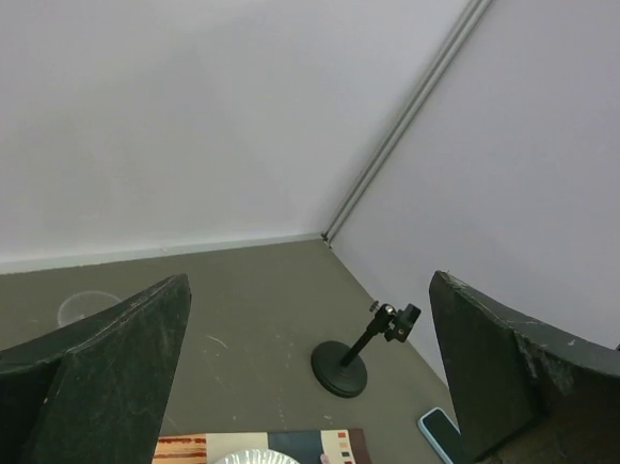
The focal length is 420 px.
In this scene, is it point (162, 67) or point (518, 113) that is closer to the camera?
point (162, 67)

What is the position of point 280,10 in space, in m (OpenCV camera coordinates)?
(-0.044, -0.324, 0.603)

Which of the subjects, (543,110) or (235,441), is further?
(543,110)

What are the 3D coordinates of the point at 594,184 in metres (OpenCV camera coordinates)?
(0.500, -0.084, 0.729)

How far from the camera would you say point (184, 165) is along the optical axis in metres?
0.70

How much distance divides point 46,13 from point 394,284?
0.86 m

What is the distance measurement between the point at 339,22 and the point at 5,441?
0.73 meters

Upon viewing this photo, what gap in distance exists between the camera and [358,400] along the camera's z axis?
73.9cm

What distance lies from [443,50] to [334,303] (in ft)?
1.95

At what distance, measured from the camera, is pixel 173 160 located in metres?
0.68

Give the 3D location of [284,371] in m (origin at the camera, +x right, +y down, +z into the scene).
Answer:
(-0.044, 0.238, 0.710)

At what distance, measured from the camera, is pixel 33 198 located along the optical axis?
0.57 m

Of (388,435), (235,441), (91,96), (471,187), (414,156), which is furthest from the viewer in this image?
(414,156)

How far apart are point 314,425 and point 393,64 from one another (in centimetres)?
68.8

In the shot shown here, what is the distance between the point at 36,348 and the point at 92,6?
1.650 feet

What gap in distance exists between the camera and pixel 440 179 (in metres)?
0.93

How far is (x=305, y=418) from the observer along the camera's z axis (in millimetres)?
658

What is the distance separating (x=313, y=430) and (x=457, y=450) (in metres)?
0.29

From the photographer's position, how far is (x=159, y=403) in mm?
120

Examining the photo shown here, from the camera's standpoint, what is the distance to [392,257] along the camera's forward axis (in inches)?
40.88

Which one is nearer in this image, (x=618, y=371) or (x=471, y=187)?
(x=618, y=371)

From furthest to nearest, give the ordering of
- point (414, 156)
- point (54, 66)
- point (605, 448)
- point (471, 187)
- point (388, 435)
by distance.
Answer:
point (414, 156)
point (471, 187)
point (388, 435)
point (54, 66)
point (605, 448)

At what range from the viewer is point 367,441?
682mm
